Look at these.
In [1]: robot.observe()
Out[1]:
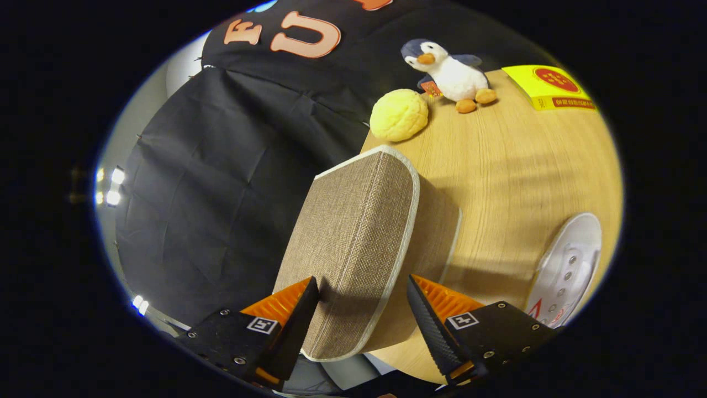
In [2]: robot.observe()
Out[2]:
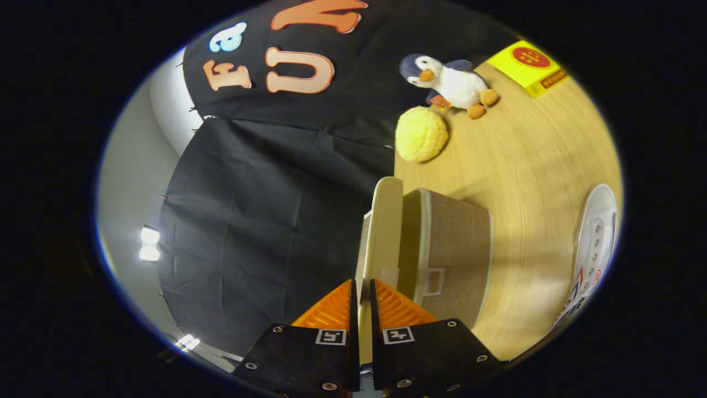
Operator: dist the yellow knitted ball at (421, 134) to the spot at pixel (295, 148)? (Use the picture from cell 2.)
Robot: about 0.732 m
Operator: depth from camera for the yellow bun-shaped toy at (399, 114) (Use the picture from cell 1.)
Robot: about 0.383 m
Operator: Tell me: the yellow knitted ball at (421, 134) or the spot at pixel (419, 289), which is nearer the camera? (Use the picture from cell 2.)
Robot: the spot at pixel (419, 289)
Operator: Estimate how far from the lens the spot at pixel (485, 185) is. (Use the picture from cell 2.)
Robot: about 0.310 m
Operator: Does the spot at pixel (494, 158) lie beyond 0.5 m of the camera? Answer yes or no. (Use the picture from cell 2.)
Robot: no
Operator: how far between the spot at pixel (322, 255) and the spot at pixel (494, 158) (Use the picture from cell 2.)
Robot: about 0.886 m
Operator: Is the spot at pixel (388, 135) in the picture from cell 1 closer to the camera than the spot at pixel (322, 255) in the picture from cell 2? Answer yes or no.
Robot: yes
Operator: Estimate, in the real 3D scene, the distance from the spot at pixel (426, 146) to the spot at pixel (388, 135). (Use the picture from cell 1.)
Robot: about 0.111 m
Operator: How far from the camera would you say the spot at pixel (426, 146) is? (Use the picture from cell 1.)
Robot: about 0.397 m
